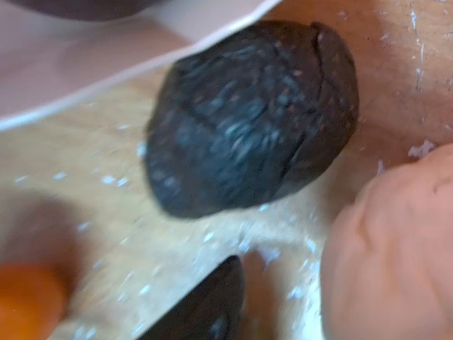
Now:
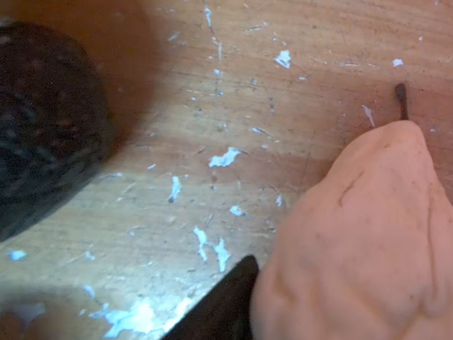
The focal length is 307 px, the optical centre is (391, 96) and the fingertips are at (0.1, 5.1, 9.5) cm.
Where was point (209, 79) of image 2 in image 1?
[411, 76]
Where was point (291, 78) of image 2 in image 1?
out of view
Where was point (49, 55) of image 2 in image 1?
[341, 50]
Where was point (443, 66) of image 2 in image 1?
out of view
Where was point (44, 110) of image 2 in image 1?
[346, 97]
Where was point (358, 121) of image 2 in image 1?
out of view
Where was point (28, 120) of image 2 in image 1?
[339, 105]
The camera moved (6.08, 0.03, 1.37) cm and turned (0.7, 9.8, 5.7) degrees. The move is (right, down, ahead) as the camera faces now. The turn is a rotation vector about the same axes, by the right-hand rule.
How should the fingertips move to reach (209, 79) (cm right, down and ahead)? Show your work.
Same point in image 1: (411, 76)
Lens distortion: small
Corrected for the turn = (411, 76) rotated by (-0.7, -9.8, -5.7) degrees = (357, 80)
Shift in x = 357 - 209 = 148 px
Pixels from centre = 357 - 391 = -34 px
Depth = (focal length × move right - pixels from centre × move ahead) / shift = (307 × 6.08 - (-34) × 1.37) / 148 = (1866.56 - (-46.58)) / 148 = 1913.14 / 148 = 12.9 cm
Right of the camera = (x - centre x) × depth / focal length = (209 - 391) × 12.9 / 307 = -7.6 cm
Down from the camera = (y - centre y) × depth / focal length = (79 - 96) × 12.9 / 307 = -0.7 cm
From the fingertips = (right, down, depth) - fingertips = (-7.6, -0.7, 12.9) - (0.1, 5.1, 9.5) = (-7.7, -5.8, 3.4) cm
Between the fingers? no
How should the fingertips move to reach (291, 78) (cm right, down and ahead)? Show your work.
Same point in image 1: out of view, so can't triangulate
Estimated depth ≈ 13.5 cm
Right of the camera = (x - centre x) × depth / focal length = (291 - 391) × 13.5 / 307 = -4.4 cm
Down from the camera = (y - centre y) × depth / focal length = (78 - 96) × 13.5 / 307 = -0.8 cm
From the fingertips = (right, down, depth) - fingertips = (-4.4, -0.8, 13.5) - (0.1, 5.1, 9.5) = (-4.5, -5.9, 4.0) cm
Between the fingers? no
